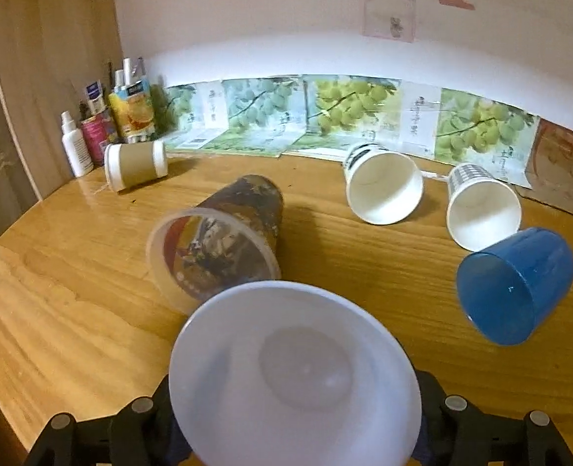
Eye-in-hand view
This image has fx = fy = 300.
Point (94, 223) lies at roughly 33.9 centimetres from the camera.
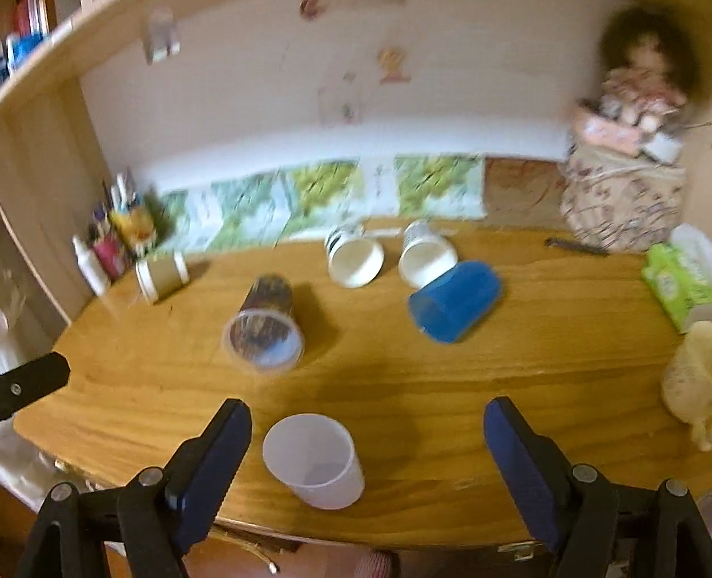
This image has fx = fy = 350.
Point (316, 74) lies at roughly 49.4 centimetres from the camera.
